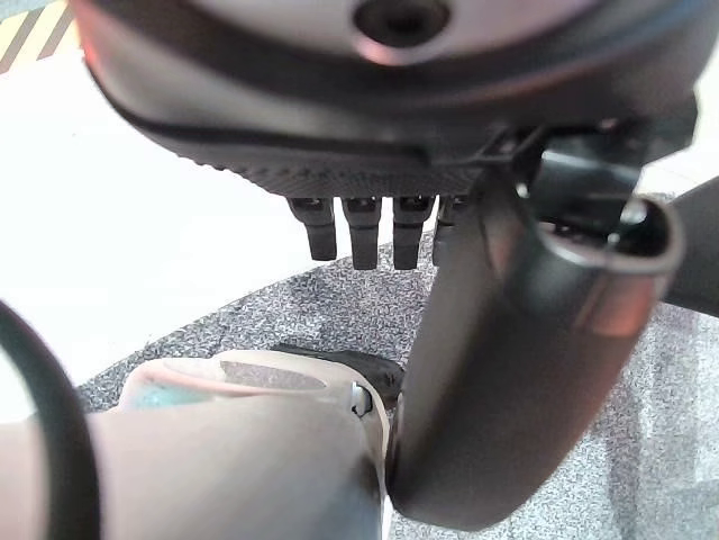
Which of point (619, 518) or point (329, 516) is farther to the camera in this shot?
point (619, 518)

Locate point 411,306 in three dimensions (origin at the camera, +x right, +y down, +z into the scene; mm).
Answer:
(50, 30, 513)

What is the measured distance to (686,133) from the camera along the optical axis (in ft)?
0.167

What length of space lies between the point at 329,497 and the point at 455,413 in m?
0.047

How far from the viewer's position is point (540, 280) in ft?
0.173

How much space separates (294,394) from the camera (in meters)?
0.125

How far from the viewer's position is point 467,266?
0.064 m

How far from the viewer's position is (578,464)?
1.720 ft

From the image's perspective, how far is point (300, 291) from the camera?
49.2 centimetres

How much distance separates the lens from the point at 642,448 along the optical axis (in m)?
0.536

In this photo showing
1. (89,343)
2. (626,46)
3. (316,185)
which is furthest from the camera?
(89,343)

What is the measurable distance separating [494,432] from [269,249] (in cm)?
43.4

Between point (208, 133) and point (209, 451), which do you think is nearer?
point (208, 133)

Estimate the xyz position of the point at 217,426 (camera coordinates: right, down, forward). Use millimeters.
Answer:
(-44, 38, 92)

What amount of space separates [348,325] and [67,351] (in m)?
0.365

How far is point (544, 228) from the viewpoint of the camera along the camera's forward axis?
5.2 centimetres

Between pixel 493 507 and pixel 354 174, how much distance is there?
0.324 feet

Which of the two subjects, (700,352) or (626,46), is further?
(700,352)

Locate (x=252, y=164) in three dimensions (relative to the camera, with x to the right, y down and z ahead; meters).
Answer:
(-0.025, -0.024, 0.068)

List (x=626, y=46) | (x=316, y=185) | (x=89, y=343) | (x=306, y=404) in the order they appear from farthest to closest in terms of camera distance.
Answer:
(x=89, y=343) > (x=306, y=404) > (x=316, y=185) > (x=626, y=46)

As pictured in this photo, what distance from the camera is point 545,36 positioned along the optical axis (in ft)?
0.133

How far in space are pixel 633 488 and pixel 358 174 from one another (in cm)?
69.2

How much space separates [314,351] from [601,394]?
0.444 m
